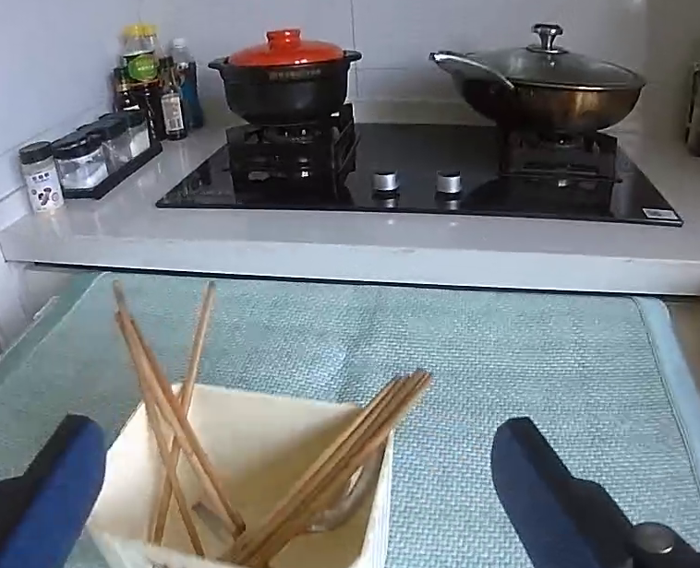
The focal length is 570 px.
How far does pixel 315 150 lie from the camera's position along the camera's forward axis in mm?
879

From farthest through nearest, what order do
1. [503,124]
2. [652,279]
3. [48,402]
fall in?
[503,124], [652,279], [48,402]

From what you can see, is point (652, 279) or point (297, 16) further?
point (297, 16)

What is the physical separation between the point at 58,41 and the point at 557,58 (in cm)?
84.7

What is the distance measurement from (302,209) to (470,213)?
0.225 m

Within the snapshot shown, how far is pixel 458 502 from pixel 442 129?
2.630 feet

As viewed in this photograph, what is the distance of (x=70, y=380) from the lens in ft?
1.817

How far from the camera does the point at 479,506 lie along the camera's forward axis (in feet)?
1.362

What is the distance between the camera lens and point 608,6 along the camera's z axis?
963 millimetres

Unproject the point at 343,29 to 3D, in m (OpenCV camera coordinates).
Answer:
(-0.005, -0.520, 1.084)

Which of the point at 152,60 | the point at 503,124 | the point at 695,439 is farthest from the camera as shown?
the point at 152,60

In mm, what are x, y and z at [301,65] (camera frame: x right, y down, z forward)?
(-69, -330, 809)

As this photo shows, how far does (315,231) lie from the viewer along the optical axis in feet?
2.310

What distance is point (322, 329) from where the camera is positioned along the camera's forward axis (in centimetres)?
62.3

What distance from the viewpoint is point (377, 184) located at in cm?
78.0

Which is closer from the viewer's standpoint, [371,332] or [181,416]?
[181,416]

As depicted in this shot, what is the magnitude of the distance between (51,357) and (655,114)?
1.184 m

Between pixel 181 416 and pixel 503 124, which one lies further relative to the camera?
pixel 503 124

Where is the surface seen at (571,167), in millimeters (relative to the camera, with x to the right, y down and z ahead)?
(339, -173, 806)

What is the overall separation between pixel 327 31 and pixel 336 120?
308mm

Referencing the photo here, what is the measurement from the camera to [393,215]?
73.5 centimetres

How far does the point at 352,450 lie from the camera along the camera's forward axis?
1.073ft

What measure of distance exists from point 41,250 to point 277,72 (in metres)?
0.449
